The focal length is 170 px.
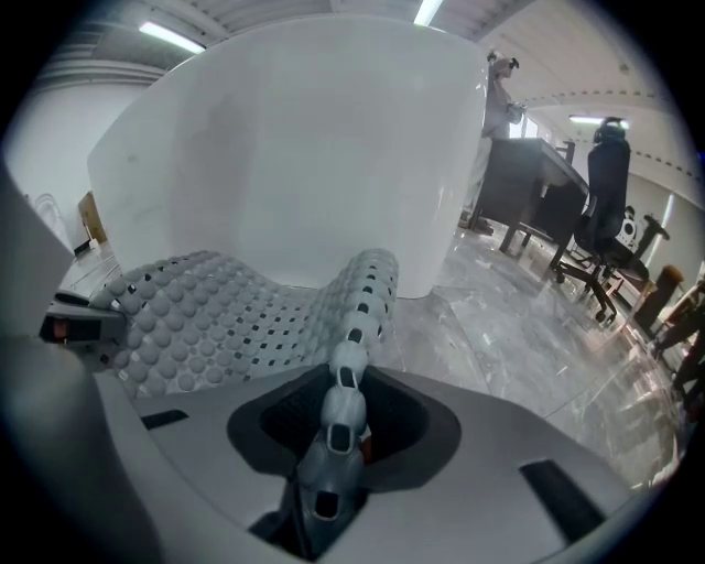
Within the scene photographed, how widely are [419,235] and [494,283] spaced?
1.504ft

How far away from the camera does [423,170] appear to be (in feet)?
0.83

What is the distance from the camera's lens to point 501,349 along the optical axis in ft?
0.92

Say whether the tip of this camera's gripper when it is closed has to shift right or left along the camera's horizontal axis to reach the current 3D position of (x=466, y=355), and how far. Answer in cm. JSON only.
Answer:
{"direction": "right", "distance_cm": 22.5}

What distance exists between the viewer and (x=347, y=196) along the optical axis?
28.4cm

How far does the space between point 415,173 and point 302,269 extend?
0.30m

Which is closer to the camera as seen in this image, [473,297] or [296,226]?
[296,226]

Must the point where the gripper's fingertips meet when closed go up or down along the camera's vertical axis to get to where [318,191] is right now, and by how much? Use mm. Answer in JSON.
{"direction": "up", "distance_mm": 217}

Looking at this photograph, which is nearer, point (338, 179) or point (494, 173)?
point (338, 179)

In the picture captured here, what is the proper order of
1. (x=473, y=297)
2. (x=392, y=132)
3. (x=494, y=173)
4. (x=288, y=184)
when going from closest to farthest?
(x=392, y=132), (x=288, y=184), (x=473, y=297), (x=494, y=173)

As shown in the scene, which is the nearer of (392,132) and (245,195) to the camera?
(392,132)

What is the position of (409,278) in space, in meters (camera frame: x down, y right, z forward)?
(-0.006, 0.127, 0.372)

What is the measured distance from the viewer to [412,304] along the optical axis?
38.6 cm

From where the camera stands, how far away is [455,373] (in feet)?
0.79

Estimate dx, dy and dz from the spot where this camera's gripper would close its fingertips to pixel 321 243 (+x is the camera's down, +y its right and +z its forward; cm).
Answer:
(-12.9, -6.1, 22.8)

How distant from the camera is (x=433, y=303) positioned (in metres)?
0.39

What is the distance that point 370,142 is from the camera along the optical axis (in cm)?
23.2

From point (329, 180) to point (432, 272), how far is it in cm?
29.5

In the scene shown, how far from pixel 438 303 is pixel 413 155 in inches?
13.22

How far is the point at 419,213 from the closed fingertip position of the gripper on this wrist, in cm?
29.3

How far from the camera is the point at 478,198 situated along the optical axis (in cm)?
107.0

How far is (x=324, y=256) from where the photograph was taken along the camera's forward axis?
1.146 feet

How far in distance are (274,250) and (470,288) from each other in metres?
0.57

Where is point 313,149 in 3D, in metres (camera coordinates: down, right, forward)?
(-0.227, -0.070, 0.239)

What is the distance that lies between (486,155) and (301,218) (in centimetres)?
151.9

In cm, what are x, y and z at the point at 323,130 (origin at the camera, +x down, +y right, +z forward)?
(-25.3, -5.2, 22.1)

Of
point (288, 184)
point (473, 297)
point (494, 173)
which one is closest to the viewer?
point (288, 184)
